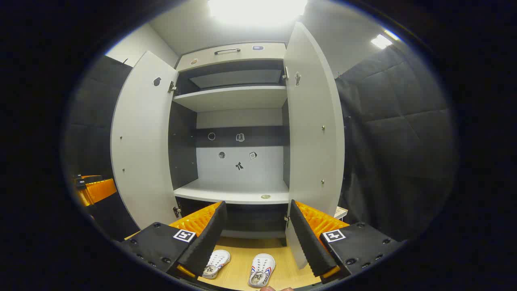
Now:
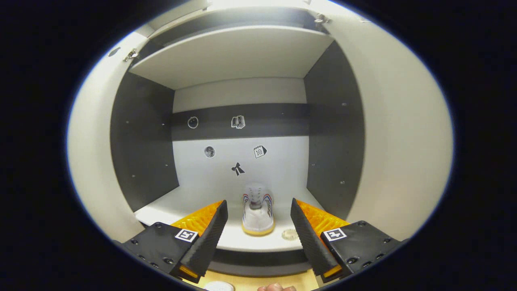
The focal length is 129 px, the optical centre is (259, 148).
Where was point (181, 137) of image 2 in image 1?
[202, 145]
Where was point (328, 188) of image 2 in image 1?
[288, 174]
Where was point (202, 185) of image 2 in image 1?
[215, 177]
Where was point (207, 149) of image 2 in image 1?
[220, 153]
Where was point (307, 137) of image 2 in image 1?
[282, 147]
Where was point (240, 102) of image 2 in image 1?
[241, 125]
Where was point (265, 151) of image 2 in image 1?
[256, 155]
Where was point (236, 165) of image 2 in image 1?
[238, 163]
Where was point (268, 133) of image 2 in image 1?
[258, 144]
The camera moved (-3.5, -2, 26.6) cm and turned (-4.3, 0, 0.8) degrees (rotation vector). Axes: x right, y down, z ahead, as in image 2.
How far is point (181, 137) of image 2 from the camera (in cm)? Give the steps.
Match in image 1: (202, 145)
Lens distortion: too large to triangulate
Depth by eye ≈ 40.3 cm
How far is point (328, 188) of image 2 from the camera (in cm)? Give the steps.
Match in image 1: (288, 174)
Lens distortion: too large to triangulate
Depth by eye ≈ 24.9 cm
